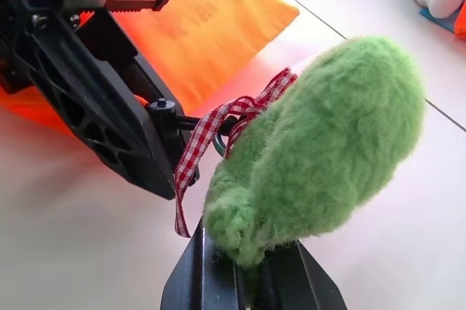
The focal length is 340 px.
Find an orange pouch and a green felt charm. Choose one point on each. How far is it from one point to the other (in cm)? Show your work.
Orange pouch: pixel (197, 42), depth ≈ 20.4 cm
Green felt charm: pixel (328, 144), depth ≈ 5.8 cm
Offset across the image ≈ 9.1 cm
Depth offset = 20.4 - 5.8 = 14.6 cm
Straight-line distance = √(offset across the image² + depth offset²) = √(9.1² + 14.6²) = 17.2 cm
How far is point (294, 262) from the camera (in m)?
0.068
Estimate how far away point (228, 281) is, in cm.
6.3
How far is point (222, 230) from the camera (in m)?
0.066
